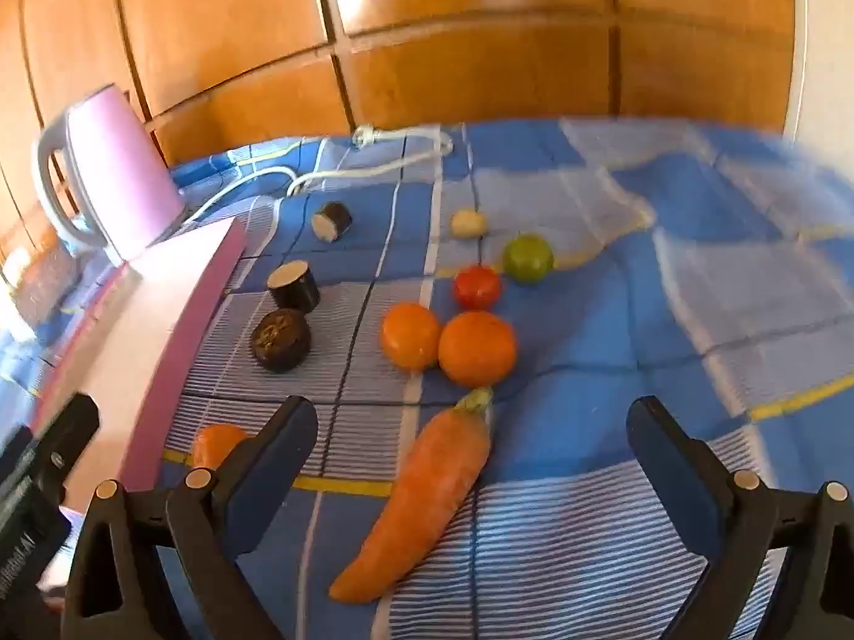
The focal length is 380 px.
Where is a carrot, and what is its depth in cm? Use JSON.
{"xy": [449, 452], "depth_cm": 14.0}
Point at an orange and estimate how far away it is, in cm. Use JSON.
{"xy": [477, 349], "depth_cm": 17.5}
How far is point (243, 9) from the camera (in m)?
0.361
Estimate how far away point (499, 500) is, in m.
0.138
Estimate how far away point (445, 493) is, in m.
0.131
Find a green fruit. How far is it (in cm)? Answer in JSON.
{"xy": [528, 259], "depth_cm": 23.5}
